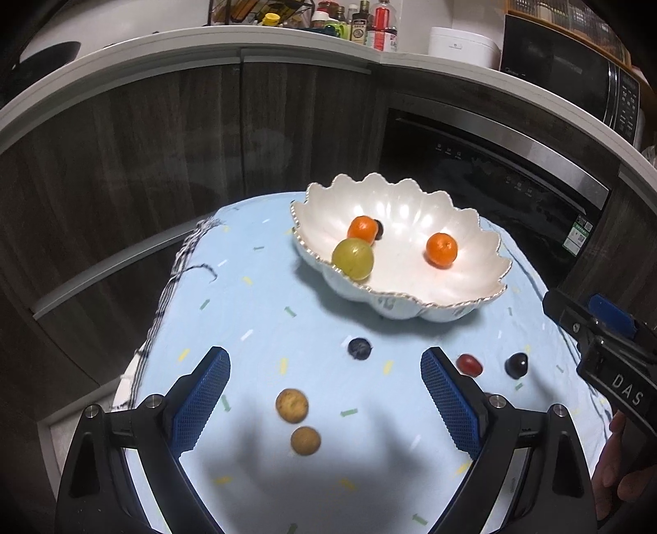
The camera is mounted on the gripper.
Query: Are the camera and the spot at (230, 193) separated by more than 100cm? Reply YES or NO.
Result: NO
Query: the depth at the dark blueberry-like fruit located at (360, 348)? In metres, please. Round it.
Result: 0.22m
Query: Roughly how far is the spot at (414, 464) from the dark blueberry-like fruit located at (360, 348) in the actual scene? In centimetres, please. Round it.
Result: 12cm
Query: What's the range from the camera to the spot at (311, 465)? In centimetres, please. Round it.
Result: 15cm
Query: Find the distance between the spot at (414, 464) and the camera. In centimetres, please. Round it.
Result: 15cm
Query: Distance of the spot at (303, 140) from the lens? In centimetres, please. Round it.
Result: 52cm
